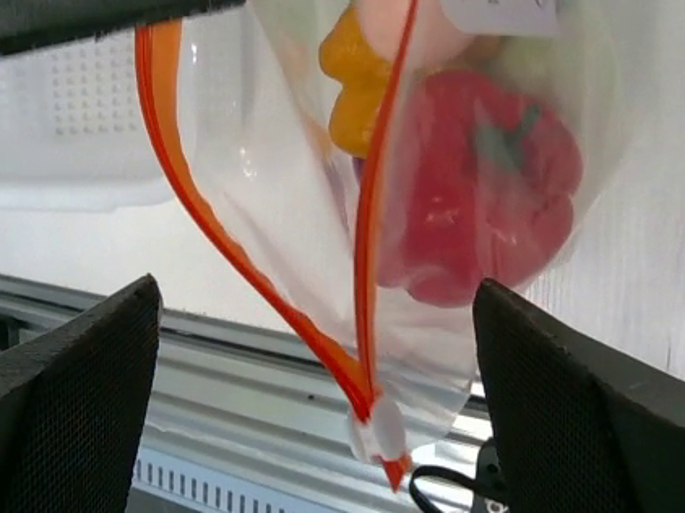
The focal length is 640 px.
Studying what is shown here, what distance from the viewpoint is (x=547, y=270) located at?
0.369 meters

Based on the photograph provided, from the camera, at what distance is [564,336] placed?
0.355 feet

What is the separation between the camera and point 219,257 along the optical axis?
465 mm

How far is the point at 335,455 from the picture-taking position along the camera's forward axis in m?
0.444

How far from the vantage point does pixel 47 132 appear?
50.0cm

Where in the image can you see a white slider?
[375, 429]

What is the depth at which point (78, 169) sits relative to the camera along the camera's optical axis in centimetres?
47.1

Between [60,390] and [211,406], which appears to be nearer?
[60,390]

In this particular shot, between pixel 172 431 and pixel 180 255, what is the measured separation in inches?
5.63

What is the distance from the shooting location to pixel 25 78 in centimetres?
49.3

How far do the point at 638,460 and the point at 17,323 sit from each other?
584 millimetres

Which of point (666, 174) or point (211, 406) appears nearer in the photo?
point (666, 174)

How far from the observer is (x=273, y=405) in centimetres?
46.1

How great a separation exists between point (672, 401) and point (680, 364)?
30.5 centimetres

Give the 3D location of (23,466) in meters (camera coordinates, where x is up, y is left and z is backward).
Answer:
(-0.028, 0.043, -0.084)

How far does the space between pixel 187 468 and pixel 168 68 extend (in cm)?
39.9

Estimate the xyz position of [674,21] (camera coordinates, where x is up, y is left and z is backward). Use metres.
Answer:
(0.120, -0.168, -0.322)

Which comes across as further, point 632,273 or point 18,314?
point 18,314
